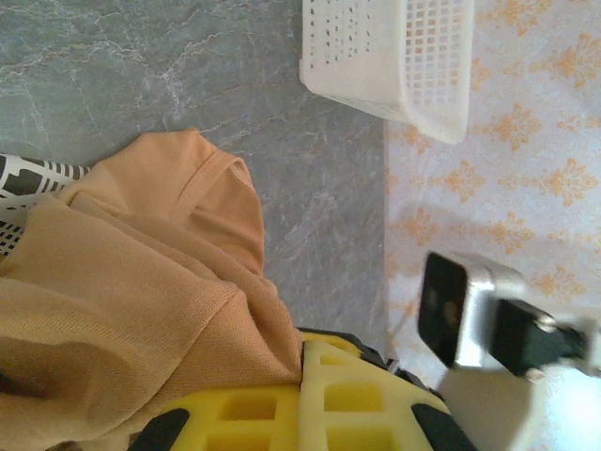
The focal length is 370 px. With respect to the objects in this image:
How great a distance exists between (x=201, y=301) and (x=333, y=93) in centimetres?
27.3

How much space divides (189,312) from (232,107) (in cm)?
21.1

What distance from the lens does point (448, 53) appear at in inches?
17.43

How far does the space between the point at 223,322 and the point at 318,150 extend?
30.4 cm

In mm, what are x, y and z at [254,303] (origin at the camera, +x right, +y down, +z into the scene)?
(-10, 18, 88)

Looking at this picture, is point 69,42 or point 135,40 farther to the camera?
point 135,40

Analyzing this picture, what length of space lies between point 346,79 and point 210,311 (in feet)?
0.833

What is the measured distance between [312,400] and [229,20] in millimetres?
261

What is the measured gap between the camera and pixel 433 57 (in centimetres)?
44.9

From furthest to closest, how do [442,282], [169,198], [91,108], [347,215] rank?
[347,215]
[169,198]
[91,108]
[442,282]

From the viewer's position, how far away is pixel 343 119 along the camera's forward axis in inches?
15.98

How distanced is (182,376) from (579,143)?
1.759 feet

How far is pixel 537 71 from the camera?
0.450 metres

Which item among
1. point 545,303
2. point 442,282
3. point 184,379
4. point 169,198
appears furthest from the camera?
point 169,198

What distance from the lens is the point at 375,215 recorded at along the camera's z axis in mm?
505

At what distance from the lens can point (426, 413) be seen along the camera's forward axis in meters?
0.060

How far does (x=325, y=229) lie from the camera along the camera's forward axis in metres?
0.389

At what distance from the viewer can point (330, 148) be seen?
15.19 inches

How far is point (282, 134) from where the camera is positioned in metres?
0.313

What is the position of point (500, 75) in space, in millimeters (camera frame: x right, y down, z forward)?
(264, -195, 473)

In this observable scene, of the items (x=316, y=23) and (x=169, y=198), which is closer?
(x=169, y=198)

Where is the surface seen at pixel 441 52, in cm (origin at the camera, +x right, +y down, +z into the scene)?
(17.7, -21.2, 44.5)

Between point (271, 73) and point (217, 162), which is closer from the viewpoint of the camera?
point (217, 162)
